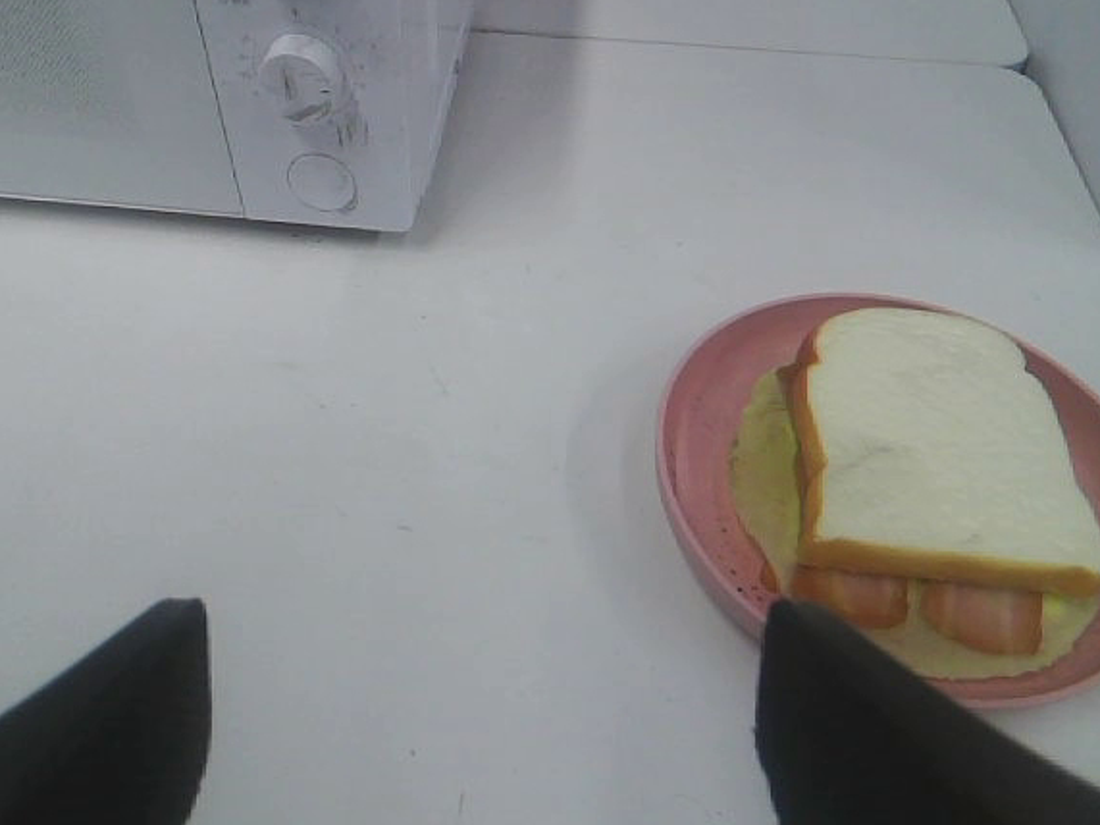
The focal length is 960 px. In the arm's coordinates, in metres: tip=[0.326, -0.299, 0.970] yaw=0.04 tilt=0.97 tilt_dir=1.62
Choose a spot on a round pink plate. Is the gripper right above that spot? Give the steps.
Round pink plate: at (694, 477)
Where the gripper would land: below the image
Error right in the image ≈ 0.096 m
Error up in the image ≈ 0.177 m
Image right, in the arm's axes = (cos(yaw), sin(yaw)) = (cos(0.04), sin(0.04)) = (0.999, 0.040)
Image up, in the arm's axes = (-sin(yaw), cos(yaw)) = (-0.040, 0.999)
Move = error right * image right + error up * image up = 0.096 * (0.999, 0.040) + 0.177 * (-0.040, 0.999) = (0.089, 0.181) m
Target = tip + move = (0.326, -0.299) + (0.089, 0.181) = (0.415, -0.118) m
Distance to move = sqrt(0.089^2 + 0.181^2) = 0.202 m
Lined up (within 0.02 m)? 0.202 >= 0.02, so no
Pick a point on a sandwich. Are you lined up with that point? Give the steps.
Sandwich: at (935, 477)
Where the gripper would land: below the image
Error right in the image ≈ 0.179 m
Error up in the image ≈ 0.153 m
Image right, in the arm's axes = (cos(yaw), sin(yaw)) = (cos(0.04), sin(0.04)) = (0.999, 0.040)
Image up, in the arm's axes = (-sin(yaw), cos(yaw)) = (-0.040, 0.999)
Move = error right * image right + error up * image up = 0.179 * (0.999, 0.040) + 0.153 * (-0.040, 0.999) = (0.173, 0.160) m
Target = tip + move = (0.326, -0.299) + (0.173, 0.160) = (0.499, -0.139) m
Distance to move = sqrt(0.173^2 + 0.160^2) = 0.236 m
Lined up (within 0.02 m)? 0.236 >= 0.02, so no
